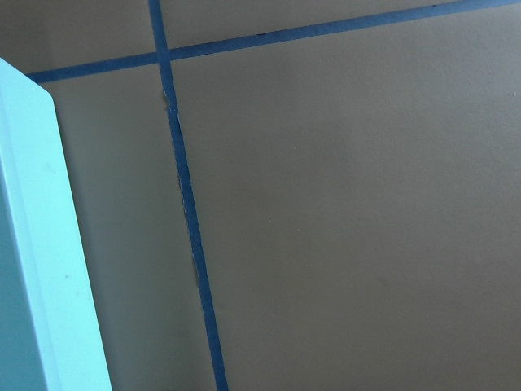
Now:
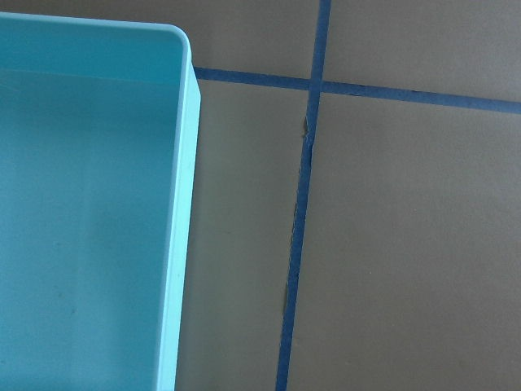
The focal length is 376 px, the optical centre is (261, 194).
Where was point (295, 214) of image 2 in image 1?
[180, 186]
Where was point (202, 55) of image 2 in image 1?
[43, 58]
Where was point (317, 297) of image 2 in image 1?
[226, 260]
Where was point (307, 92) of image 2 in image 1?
[157, 65]
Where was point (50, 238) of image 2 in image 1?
out of view
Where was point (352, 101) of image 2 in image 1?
[203, 61]
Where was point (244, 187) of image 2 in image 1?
[123, 175]
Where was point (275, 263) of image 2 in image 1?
[175, 239]
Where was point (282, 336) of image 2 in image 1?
[203, 308]
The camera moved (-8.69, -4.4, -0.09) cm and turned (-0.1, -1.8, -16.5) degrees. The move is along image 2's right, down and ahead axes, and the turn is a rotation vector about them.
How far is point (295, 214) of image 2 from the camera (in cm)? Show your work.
Same point in image 1: (180, 186)
Lens distortion: small
Without the rotation = (180, 186) rotated by (0.1, 1.8, 16.5) degrees = (198, 165)
Disparity in x = 198 - 295 = -97 px
Pixels from centre = 198 - 261 = -63 px
Depth = (focal length × move right - pixels from centre × move ahead) / disparity = (376 × (-8.69) - (-63) × (-0.09)) / (-97) = (-3267.44 - 5.67) / (-97) = -3273.11 / (-97) = 33.7 cm
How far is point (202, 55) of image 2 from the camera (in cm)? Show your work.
Same point in image 1: (43, 58)
Lens distortion: small
Without the rotation = (43, 58) rotated by (0.1, 1.8, 16.5) degrees = (105, 6)
Disparity in x = 105 - 202 = -97 px
Pixels from centre = 105 - 261 = -156 px
Depth = (focal length × move right - pixels from centre × move ahead) / disparity = (376 × (-8.69) - (-156) × (-0.09)) / (-97) = (-3267.44 - 14.04) / (-97) = -3281.48 / (-97) = 33.8 cm
